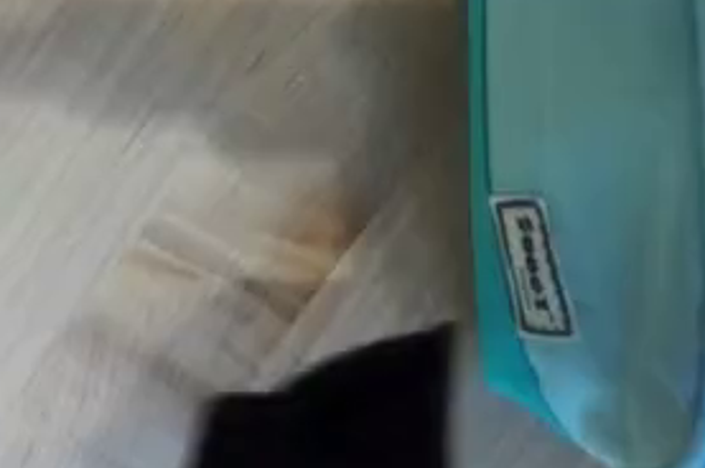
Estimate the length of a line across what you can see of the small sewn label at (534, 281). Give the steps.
Actual size ≈ 3.4 cm
Endpoints: (513, 197), (548, 337)
Apparent size = √((548 - 513)² + (337 - 197)²) = 144 px
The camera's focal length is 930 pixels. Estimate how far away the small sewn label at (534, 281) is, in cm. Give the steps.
Distance = focal length · actual size / apparent size = 930 · 3.4 / 144 = 22.0 cm
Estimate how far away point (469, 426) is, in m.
0.264
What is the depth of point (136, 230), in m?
0.243
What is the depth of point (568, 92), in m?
0.204
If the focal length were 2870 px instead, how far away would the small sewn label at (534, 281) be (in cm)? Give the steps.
Distance = focal length · actual size / apparent size = 2870 · 3.4 / 144 = 67.8 cm
